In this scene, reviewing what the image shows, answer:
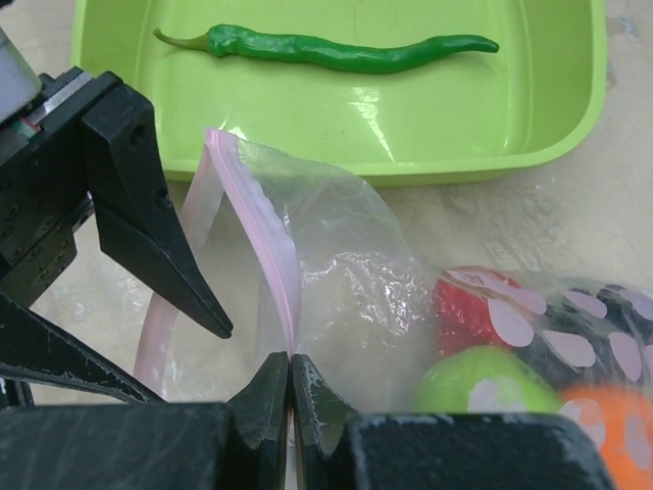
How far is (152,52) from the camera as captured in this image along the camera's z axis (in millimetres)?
380

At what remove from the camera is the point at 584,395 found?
234mm

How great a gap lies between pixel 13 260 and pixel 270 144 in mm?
244

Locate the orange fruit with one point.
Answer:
[622,434]

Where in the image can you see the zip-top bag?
(347, 265)

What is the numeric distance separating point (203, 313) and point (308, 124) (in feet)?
0.717

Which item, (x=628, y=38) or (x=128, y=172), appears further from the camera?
(x=628, y=38)

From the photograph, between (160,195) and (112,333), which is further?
(112,333)

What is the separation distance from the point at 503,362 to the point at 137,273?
18.7 centimetres

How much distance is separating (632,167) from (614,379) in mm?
193

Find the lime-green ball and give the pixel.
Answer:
(469,377)

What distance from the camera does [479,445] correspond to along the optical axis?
0.108 feet

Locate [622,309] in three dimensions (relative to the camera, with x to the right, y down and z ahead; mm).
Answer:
(170, 37, 264)

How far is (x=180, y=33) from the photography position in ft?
1.280

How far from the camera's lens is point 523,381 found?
0.738 ft

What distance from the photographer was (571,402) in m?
0.230

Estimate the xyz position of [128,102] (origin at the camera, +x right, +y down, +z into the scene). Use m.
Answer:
(-0.061, -0.044, 0.133)

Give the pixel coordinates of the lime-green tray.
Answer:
(510, 153)

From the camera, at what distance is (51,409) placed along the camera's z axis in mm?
33

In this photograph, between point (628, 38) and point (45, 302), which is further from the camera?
point (628, 38)

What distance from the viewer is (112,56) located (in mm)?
335
